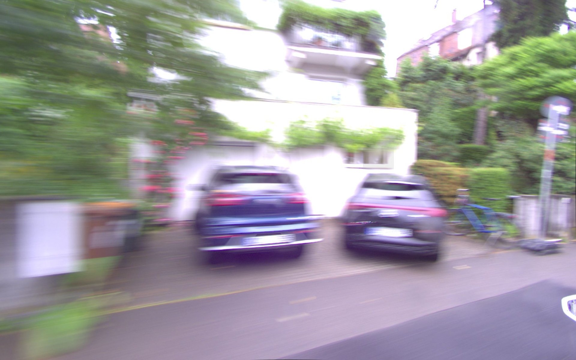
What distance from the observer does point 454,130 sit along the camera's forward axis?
1081cm

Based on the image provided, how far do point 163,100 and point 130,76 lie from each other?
324 millimetres

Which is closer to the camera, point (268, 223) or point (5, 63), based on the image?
point (5, 63)

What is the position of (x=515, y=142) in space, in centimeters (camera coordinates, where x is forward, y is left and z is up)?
(909, -694, 116)

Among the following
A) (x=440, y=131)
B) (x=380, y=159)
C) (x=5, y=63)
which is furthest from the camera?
(x=440, y=131)

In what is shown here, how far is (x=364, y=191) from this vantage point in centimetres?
493

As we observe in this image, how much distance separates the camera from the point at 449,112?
13.2m

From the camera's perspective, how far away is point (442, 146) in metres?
11.6

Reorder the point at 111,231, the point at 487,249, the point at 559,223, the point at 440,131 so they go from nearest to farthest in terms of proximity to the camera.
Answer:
the point at 111,231, the point at 487,249, the point at 559,223, the point at 440,131

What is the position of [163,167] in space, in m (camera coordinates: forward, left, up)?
(8.16, 3.50, 0.40)

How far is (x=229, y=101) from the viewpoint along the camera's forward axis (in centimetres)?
393

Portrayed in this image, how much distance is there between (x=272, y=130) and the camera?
28.5 ft

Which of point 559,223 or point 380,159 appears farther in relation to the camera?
point 380,159

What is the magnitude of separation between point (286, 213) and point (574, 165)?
8.00 meters

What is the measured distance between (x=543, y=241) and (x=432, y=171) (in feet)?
9.83

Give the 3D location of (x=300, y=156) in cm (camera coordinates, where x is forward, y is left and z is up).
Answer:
(920, -31, 76)

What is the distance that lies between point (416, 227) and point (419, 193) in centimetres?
51

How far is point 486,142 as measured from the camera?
1315 centimetres

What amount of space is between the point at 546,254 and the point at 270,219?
18.6 feet

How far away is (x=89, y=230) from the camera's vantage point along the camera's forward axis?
11.6 ft

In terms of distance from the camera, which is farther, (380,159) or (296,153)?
(380,159)

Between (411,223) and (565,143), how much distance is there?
23.0 feet

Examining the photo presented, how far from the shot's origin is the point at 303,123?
345 inches
